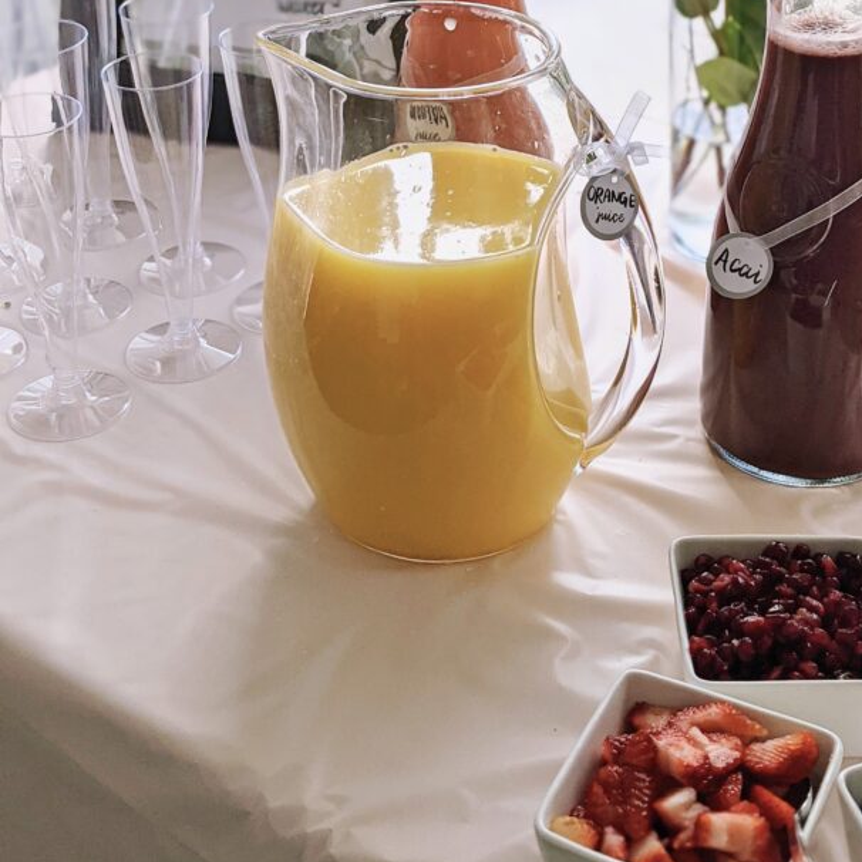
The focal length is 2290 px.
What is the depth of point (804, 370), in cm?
98.4
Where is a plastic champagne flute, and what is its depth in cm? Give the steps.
Location: (175, 191)
Edge pixels: (148, 57), (187, 380)
Apparent size = sqrt((187 - 148)^2 + (380 - 57)^2) = 325 px
True size ≈ 15.4 cm
Depth = focal length * true size / apparent size = 2290 * 15.4 / 325 = 108.5 cm
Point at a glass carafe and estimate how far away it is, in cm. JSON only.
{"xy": [785, 171], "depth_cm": 97.4}
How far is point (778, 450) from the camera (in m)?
1.01
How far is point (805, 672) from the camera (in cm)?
86.2
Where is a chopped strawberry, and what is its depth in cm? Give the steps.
Location: (721, 720)
Edge pixels: (677, 711), (768, 731)
Apparent size = sqrt((768 - 677)^2 + (731 - 711)^2) = 93 px
True size ≈ 3.4 cm
Depth = focal length * true size / apparent size = 2290 * 3.4 / 93 = 83.7 cm
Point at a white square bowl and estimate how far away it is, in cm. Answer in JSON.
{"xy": [815, 699], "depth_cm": 85.4}
